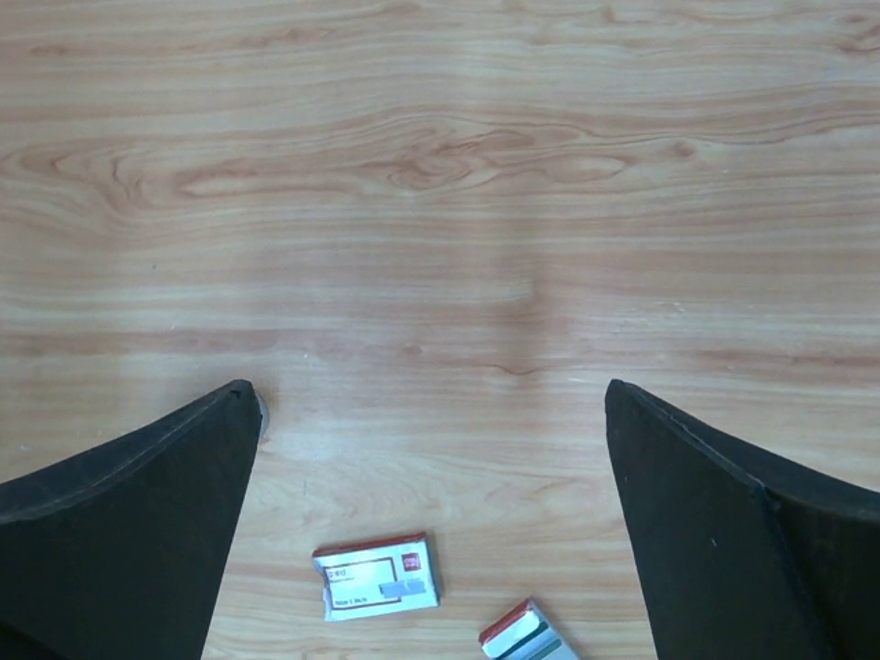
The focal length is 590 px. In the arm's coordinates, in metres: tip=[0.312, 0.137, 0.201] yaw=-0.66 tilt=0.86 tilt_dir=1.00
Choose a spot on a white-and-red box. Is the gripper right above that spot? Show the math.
White-and-red box: at (378, 571)
Spot straight below the gripper: (461, 352)
Error right in the image ~ -0.048 m
Error up in the image ~ -0.124 m
Image right, in the arm's axes = (cos(yaw), sin(yaw)) = (cos(-0.66), sin(-0.66)) = (0.790, -0.613)
Image up, in the arm's axes = (-sin(yaw), cos(yaw)) = (0.613, 0.790)
Move = error right * image right + error up * image up = -0.048 * (0.790, -0.613) + (-0.124) * (0.613, 0.790) = (-0.114, -0.069) m
Target = tip + move = (0.312, 0.137) + (-0.114, -0.069) = (0.198, 0.068) m
Distance to move = sqrt((-0.114)**2 + (-0.069)**2) = 0.133 m
Lined up (within 0.02 m)? 0.133 >= 0.02, so no
